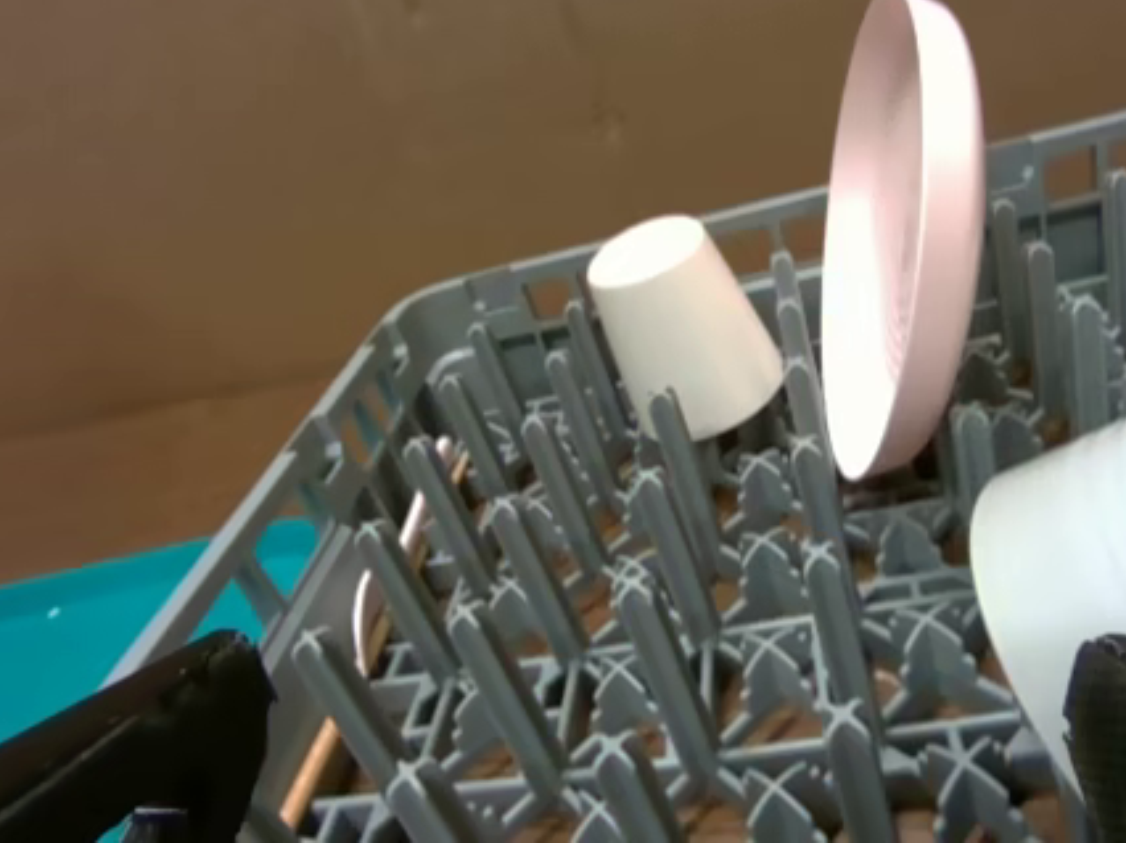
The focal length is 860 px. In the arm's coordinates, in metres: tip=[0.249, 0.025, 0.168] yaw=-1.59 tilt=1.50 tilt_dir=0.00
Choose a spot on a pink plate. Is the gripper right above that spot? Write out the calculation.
Pink plate: at (881, 218)
Where the gripper would land: below the image
Error right in the image ≈ 0.082 m
Error up in the image ≈ 0.324 m
Image right, in the arm's axes = (cos(yaw), sin(yaw)) = (cos(-1.59), sin(-1.59)) = (-0.019, -1.000)
Image up, in the arm's axes = (-sin(yaw), cos(yaw)) = (1.000, -0.019)
Move = error right × image right + error up × image up = 0.082 × (-0.019, -1.000) + 0.324 × (1.000, -0.019) = (0.322, -0.088) m
New position = tip + move = (0.249, 0.025) + (0.322, -0.088) = (0.571, -0.063) m
Length of the move = √(0.322² + (-0.088)²) = 0.334 m
Lined up (within 0.02 m)? 0.334 ≥ 0.02, so no
